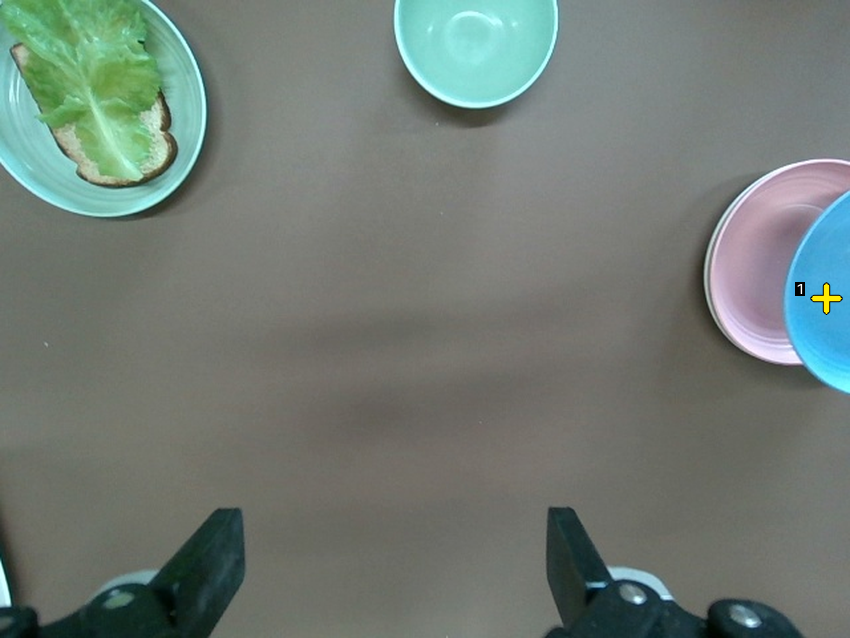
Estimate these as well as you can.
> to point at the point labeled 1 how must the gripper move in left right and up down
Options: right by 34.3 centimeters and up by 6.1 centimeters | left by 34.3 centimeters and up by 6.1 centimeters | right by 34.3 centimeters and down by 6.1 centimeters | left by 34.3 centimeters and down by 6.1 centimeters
right by 34.3 centimeters and up by 6.1 centimeters
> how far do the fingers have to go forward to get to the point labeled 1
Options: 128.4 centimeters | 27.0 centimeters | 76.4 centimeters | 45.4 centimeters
27.0 centimeters
